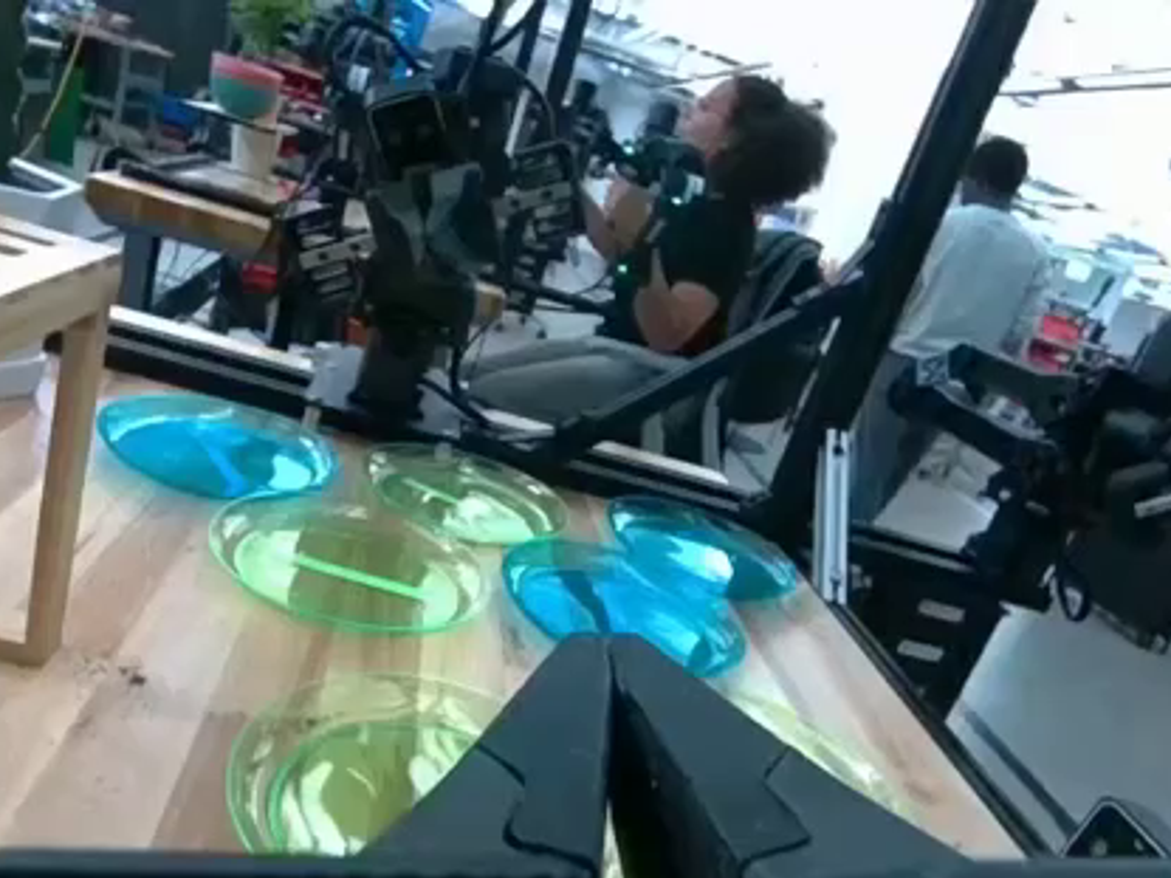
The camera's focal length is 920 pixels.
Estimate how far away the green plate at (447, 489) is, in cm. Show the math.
Real span: about 15.1 cm
Opposite edges: (370, 473), (565, 522)
Apparent span = sqrt((565 - 370)^2 + (522 - 473)^2) = 201 px
Distance from the camera = focal length * real span / apparent span = 920 * 15.1 / 201 = 69.1 cm
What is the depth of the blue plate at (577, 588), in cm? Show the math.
Real span: about 16.0 cm
Opposite edges: (503, 572), (741, 633)
Apparent span = sqrt((741 - 503)^2 + (633 - 572)^2) = 246 px
Distance from the camera = focal length * real span / apparent span = 920 * 16.0 / 246 = 59.8 cm
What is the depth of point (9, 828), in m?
0.292
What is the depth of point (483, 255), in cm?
58.1
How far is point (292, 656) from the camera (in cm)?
43.2
